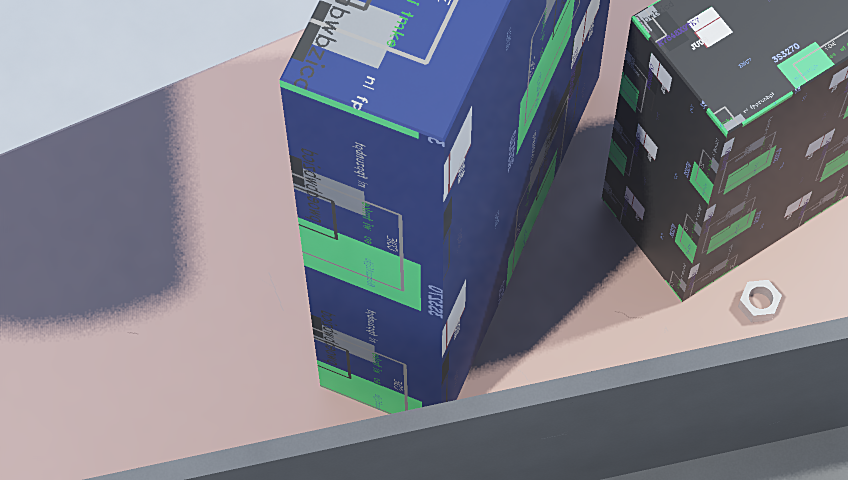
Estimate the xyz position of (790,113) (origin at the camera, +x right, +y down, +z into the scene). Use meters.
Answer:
(0.141, -0.049, 0.871)

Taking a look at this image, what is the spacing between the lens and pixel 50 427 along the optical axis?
97.8 centimetres

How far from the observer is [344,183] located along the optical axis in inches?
30.48

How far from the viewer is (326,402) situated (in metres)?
0.982

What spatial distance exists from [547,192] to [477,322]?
0.305 feet

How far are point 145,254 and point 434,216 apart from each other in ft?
0.902

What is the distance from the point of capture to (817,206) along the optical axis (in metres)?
1.004

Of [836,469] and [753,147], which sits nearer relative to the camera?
[753,147]

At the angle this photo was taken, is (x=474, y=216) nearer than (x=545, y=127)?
Yes

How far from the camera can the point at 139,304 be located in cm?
100.1

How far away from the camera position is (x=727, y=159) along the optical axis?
871 millimetres

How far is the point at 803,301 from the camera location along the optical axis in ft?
3.282

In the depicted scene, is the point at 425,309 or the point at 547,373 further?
the point at 547,373

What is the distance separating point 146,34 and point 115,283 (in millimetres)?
1118

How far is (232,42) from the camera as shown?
2093 millimetres

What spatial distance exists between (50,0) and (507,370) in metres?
1.221

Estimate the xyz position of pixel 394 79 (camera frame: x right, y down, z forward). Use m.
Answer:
(-0.009, -0.051, 0.720)
